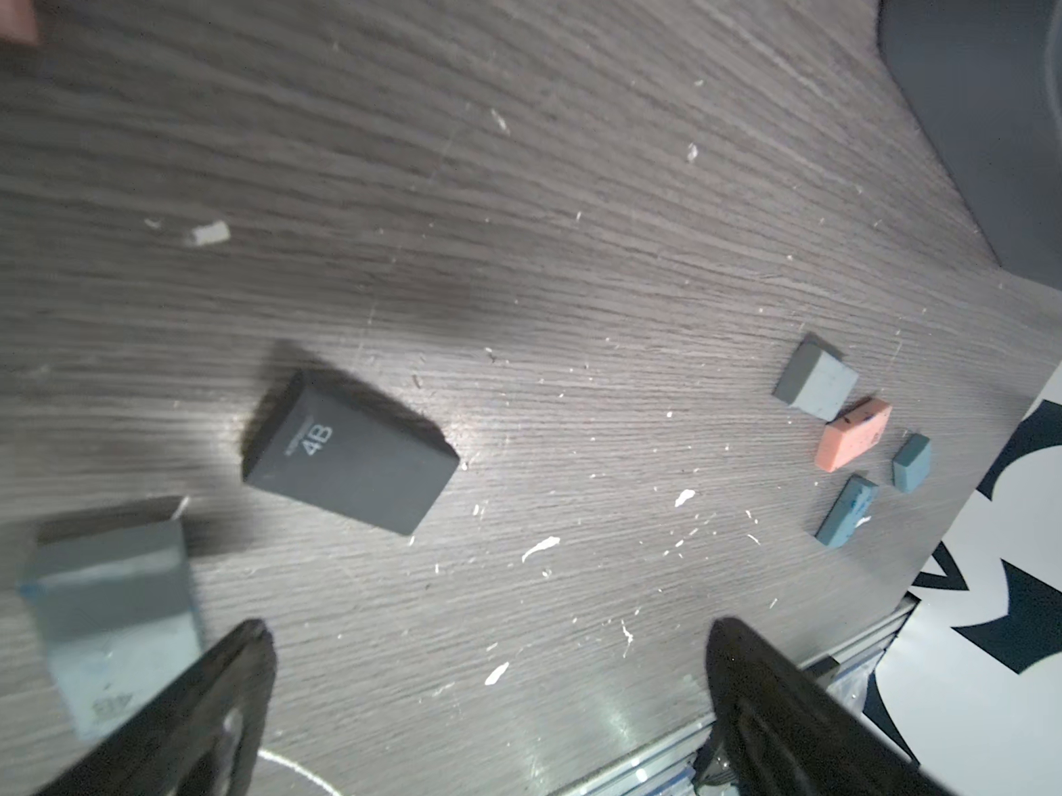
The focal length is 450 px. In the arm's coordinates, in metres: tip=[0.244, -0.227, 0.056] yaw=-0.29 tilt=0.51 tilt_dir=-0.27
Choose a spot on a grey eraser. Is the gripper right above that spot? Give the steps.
Grey eraser: at (111, 612)
Spot straight below the gripper: (417, 535)
Offset right in the image ~ -0.066 m
Offset up in the image ~ 0.010 m (measured in the arm's xy plane; from this camera angle, the point appears below the landing spot)
Image right, in the arm's axes = (cos(yaw), sin(yaw)) = (cos(-0.29), sin(-0.29)) = (0.958, -0.286)
Image up, in the arm's axes = (-sin(yaw), cos(yaw)) = (0.286, 0.958)
Move = offset right * image right + offset up * image up = -0.066 * (0.958, -0.286) + 0.010 * (0.286, 0.958) = (-0.060, 0.028) m
Goal = tip + move = (0.244, -0.227) + (-0.060, 0.028) = (0.184, -0.199) m
Length of the move = sqrt((-0.060)**2 + 0.028**2) = 0.066 m
Lined up (within 0.02 m)? 0.066 >= 0.02, so no
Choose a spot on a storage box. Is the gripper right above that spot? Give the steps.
Storage box: at (1002, 127)
Spot straight below the gripper: (417, 535)
Offset right in the image ~ 0.202 m
Offset up in the image ~ 0.094 m
Image right, in the arm's axes = (cos(yaw), sin(yaw)) = (cos(-0.29), sin(-0.29)) = (0.958, -0.286)
Image up, in the arm's axes = (-sin(yaw), cos(yaw)) = (0.286, 0.958)
Move = offset right * image right + offset up * image up = 0.202 * (0.958, -0.286) + 0.094 * (0.286, 0.958) = (0.220, 0.032) m
Goal = tip + move = (0.244, -0.227) + (0.220, 0.032) = (0.464, -0.195) m
Length of the move = sqrt(0.220**2 + 0.032**2) = 0.222 m
Lined up (within 0.02 m)? 0.222 >= 0.02, so no
